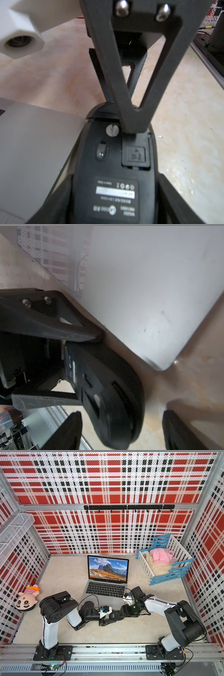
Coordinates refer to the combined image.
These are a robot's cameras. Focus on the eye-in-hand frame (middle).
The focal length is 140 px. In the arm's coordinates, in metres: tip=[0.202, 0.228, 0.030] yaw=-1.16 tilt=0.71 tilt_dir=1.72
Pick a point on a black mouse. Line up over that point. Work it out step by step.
Black mouse: at (114, 385)
Going straight down, the gripper lands at: (121, 422)
Error right in the image ≈ -0.002 m
Error up in the image ≈ 0.030 m
Image right, in the arm's axes = (cos(yaw), sin(yaw)) = (cos(-1.16), sin(-1.16)) = (0.399, -0.917)
Image up, in the arm's axes = (-sin(yaw), cos(yaw)) = (0.917, 0.399)
Move = error right × image right + error up × image up = -0.002 × (0.399, -0.917) + 0.030 × (0.917, 0.399) = (0.027, 0.014) m
Goal = tip + move = (0.202, 0.228) + (0.027, 0.014) = (0.229, 0.242) m
Length of the move = √(0.027² + 0.014²) = 0.030 m
Lined up to begin with (within 0.02 m)? 0.030 ≥ 0.02, so no
